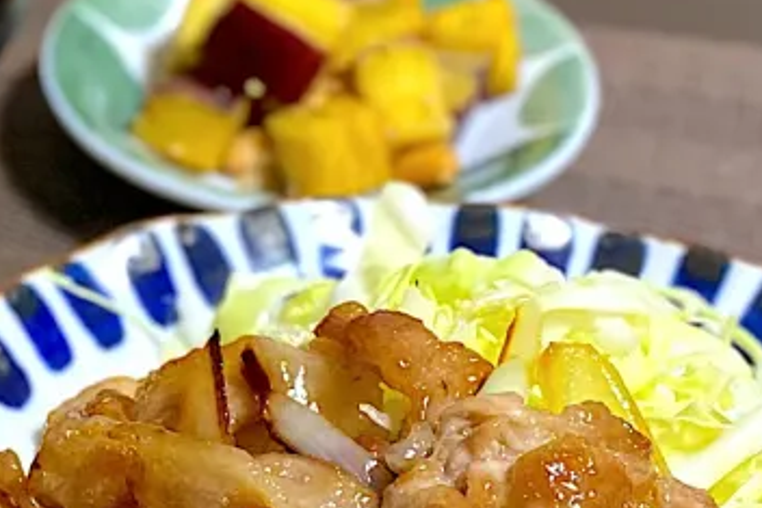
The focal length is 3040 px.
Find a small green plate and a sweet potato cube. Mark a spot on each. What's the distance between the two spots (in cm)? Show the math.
Small green plate: at (154, 7), depth ≈ 61.2 cm
Sweet potato cube: at (330, 148), depth ≈ 55.6 cm
Difference across the image ≈ 4.3 cm
Depth difference = 61.2 - 55.6 = 5.6 cm
Total distance = √(difference across the image² + depth difference²) = √(4.3² + 5.6²) = 7.1 cm
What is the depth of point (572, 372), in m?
0.462
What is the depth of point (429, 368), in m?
0.449
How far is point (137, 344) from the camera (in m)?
0.502
